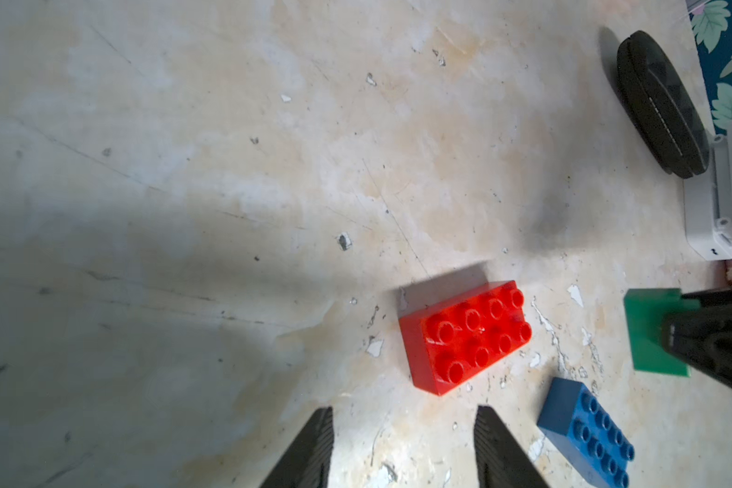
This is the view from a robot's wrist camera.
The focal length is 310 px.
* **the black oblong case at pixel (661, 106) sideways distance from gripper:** right: 9.7 inches
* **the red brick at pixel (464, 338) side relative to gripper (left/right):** right
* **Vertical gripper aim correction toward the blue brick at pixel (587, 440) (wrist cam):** down
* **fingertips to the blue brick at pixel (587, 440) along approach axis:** 1.8 inches
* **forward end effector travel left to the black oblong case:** 10.4 inches
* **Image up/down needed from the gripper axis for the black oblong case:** up
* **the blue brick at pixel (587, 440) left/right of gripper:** right
